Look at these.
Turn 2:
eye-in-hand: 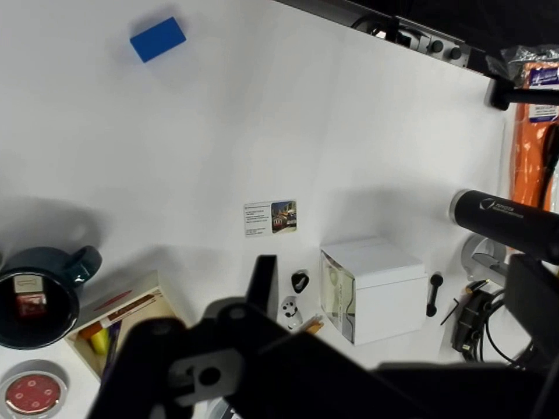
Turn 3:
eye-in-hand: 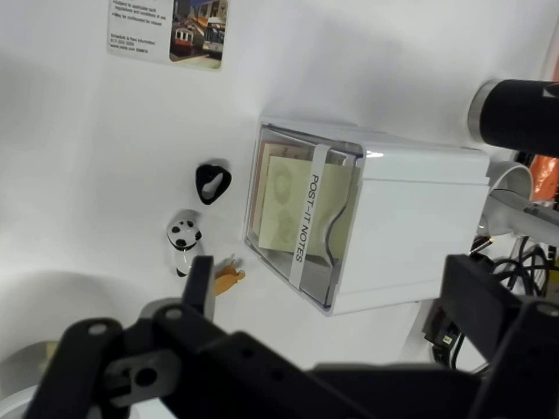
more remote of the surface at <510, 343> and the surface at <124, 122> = surface at <124, 122>
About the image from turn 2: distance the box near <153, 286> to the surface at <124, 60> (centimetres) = 29.8
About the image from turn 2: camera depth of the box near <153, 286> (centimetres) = 60.5
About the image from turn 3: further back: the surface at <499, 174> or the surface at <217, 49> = surface at <499, 174>
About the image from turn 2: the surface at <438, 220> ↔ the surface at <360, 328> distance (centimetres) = 28.1
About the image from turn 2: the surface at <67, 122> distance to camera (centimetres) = 56.0
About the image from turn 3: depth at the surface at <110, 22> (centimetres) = 27.8
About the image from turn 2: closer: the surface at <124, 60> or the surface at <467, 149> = surface at <124, 60>
